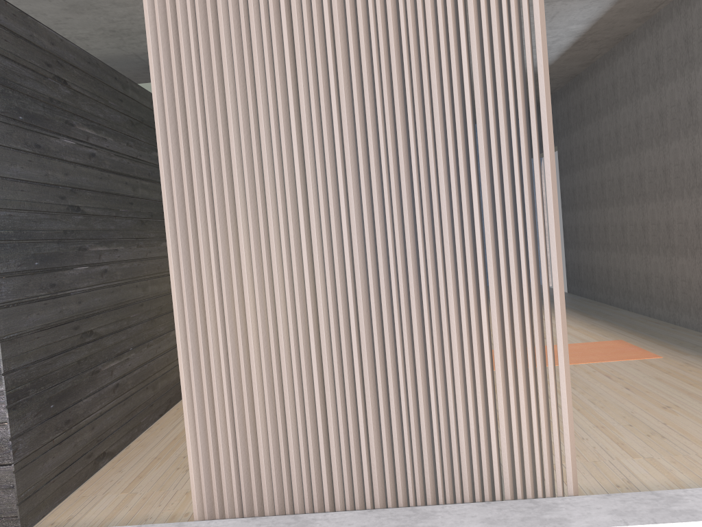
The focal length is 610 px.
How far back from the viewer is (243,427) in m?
1.78

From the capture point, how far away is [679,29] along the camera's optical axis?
500 centimetres

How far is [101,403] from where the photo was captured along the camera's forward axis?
3.07 metres

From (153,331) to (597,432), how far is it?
264cm

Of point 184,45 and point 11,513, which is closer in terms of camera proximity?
point 184,45

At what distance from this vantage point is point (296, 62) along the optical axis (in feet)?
5.61

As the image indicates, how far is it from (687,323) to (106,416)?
4.69 m

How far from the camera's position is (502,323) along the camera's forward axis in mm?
1755

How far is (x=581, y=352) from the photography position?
469cm

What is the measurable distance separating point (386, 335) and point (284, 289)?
1.06 feet

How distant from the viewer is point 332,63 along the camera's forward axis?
1.70m

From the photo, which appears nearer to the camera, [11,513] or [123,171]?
[11,513]

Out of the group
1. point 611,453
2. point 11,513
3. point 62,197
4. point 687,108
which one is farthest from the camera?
point 687,108

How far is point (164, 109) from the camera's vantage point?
1745 mm

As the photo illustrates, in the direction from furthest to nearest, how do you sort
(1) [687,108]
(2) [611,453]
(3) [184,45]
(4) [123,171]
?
(1) [687,108], (4) [123,171], (2) [611,453], (3) [184,45]

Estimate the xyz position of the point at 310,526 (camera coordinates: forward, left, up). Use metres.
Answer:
(1.66, 0.11, -0.72)

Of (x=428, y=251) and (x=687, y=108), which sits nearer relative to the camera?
(x=428, y=251)

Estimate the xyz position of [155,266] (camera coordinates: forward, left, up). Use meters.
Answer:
(3.99, 1.28, -0.02)

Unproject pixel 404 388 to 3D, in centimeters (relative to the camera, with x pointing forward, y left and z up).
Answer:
(174, -15, -36)

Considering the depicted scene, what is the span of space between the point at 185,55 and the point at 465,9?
799 millimetres

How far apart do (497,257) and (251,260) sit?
0.71 metres

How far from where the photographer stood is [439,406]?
5.69ft

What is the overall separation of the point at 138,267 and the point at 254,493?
7.45ft
